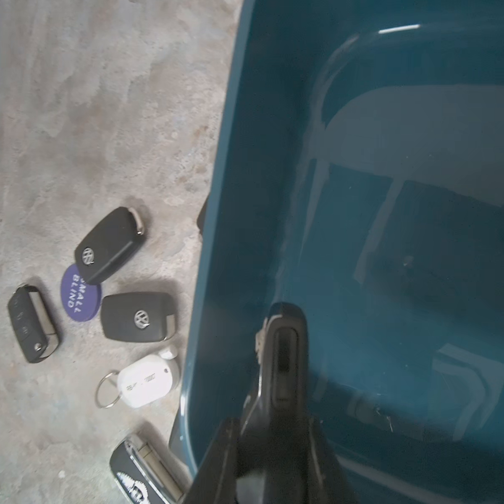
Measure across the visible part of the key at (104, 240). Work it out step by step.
True span ≈ 3.9 cm
Edges: (93, 228), (125, 262)
Span in pixels = √((125 - 93)² + (262 - 228)²) = 47 px
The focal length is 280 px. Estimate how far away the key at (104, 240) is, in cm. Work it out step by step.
Distance from the camera = focal length · true span / span in pixels = 280 · 3.9 / 47 = 23.2 cm
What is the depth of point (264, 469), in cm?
8.0
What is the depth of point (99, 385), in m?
0.236
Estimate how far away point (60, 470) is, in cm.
26.9
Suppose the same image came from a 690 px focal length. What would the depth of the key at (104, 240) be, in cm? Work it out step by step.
Distance from the camera = focal length · true span / span in pixels = 690 · 3.9 / 47 = 57.3 cm
